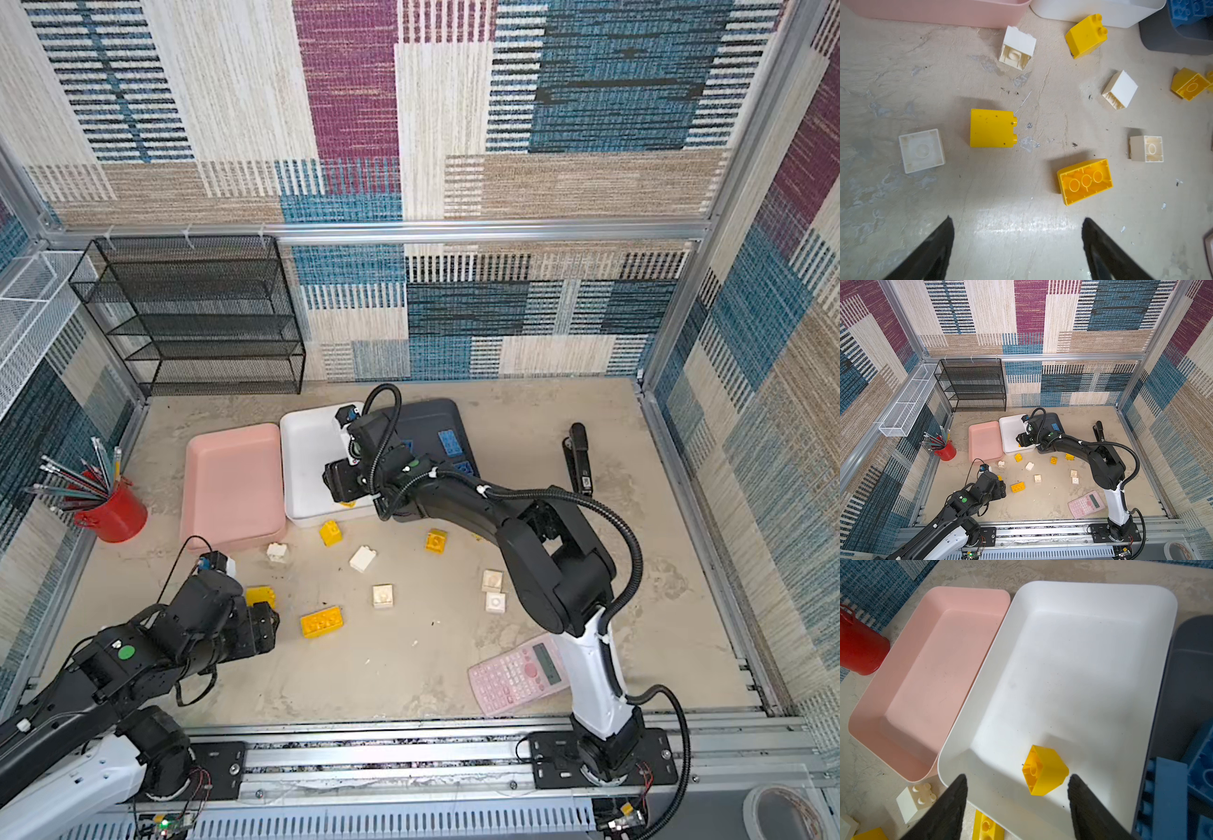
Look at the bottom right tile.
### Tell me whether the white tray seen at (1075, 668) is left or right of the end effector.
right

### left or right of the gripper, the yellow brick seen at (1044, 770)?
right

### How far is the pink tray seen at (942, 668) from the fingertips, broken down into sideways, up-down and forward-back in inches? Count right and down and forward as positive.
[-5.1, -0.2, +8.2]

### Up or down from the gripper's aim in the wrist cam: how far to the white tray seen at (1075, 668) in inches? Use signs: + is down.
-1.0

